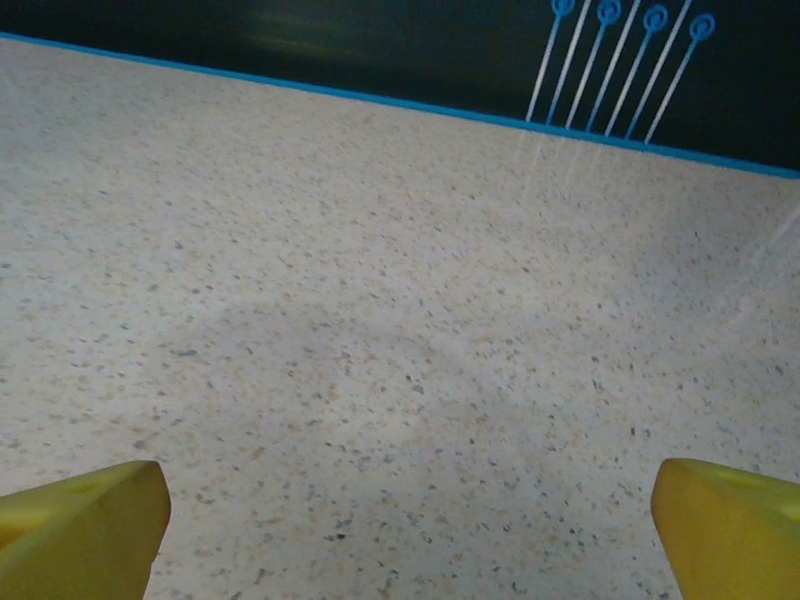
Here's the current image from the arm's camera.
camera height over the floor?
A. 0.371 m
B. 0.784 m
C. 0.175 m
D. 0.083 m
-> C.
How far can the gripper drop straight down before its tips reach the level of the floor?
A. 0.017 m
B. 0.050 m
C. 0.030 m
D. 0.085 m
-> D.
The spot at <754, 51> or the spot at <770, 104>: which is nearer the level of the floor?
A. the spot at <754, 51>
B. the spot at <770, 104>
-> B.
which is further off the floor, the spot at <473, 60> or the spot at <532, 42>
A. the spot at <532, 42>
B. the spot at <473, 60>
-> A.
